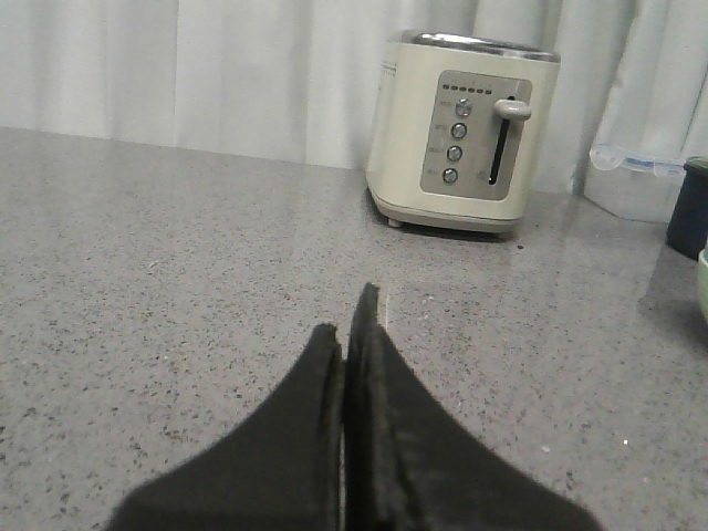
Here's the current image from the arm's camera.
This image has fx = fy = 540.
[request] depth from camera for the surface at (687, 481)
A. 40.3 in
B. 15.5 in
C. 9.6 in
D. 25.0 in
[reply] C
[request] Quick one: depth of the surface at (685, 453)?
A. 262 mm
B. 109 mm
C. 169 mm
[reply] A
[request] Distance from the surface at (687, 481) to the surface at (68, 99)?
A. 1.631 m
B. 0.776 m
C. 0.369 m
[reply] B
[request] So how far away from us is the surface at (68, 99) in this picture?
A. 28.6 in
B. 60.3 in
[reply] A
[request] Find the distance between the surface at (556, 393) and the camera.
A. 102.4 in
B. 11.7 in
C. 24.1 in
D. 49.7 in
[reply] B
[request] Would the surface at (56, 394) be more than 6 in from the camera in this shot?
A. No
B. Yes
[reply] B
